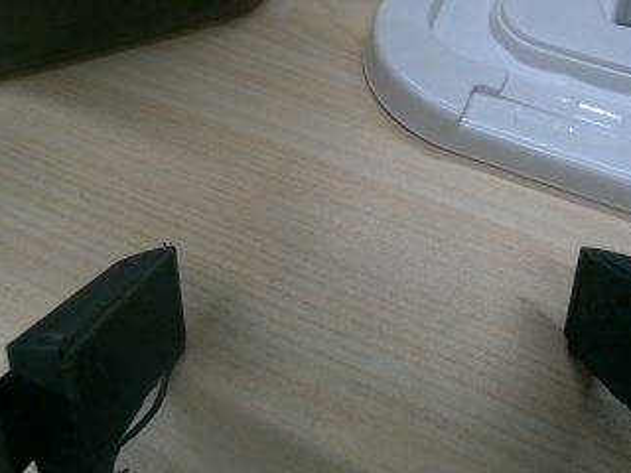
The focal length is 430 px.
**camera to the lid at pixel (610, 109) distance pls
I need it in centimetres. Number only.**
11.8

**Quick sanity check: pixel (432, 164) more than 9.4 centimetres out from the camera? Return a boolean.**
true

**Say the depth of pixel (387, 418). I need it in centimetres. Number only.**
9.1

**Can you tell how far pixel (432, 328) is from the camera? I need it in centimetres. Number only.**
10.0

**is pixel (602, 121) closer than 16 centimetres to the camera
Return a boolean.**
true

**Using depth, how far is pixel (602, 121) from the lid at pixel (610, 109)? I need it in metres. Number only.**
0.007

